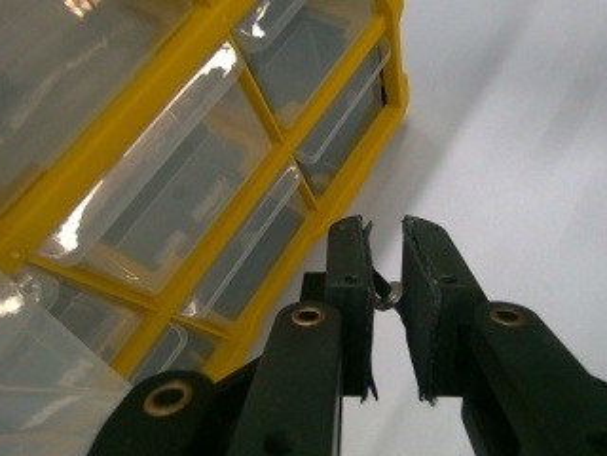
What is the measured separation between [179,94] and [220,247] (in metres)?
0.098

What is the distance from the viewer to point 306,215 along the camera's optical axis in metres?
0.338

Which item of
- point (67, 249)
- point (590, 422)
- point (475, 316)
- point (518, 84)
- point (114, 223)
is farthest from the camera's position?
point (518, 84)

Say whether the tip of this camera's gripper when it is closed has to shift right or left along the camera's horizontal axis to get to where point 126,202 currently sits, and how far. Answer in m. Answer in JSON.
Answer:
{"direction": "left", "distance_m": 0.093}

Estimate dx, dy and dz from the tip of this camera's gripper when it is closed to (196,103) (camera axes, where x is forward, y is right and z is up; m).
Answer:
(0.074, -0.067, 0.062)

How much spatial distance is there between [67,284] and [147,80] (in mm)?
90

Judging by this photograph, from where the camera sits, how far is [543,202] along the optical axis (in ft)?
1.043

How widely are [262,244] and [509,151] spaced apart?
0.227 m

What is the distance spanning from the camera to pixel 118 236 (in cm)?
19.2

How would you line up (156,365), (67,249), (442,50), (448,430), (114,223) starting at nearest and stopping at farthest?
(67,249) < (114,223) < (156,365) < (448,430) < (442,50)

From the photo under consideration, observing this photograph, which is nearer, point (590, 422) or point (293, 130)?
point (590, 422)

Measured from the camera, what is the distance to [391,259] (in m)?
0.333

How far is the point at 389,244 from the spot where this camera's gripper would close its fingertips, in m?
0.232

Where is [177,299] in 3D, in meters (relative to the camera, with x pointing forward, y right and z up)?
(0.237, -0.070, -0.040)

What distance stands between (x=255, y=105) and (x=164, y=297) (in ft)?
0.378

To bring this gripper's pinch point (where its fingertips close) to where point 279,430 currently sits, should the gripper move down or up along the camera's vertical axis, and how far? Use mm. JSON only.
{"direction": "down", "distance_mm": 17}

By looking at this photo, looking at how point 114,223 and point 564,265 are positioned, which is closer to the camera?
point 114,223

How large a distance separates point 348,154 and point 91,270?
0.222 meters

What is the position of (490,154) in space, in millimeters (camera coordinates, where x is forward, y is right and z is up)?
(347, 164, 64)

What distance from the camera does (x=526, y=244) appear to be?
1.012 ft

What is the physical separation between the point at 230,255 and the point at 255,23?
0.130 m

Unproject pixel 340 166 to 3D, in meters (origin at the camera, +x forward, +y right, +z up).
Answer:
(0.347, 0.032, 0.052)

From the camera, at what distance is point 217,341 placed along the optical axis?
30.5cm

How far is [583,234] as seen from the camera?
30.0 centimetres

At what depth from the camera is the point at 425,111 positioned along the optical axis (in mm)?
383

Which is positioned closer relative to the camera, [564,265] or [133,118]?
[133,118]

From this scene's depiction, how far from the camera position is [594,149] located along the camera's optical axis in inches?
12.76
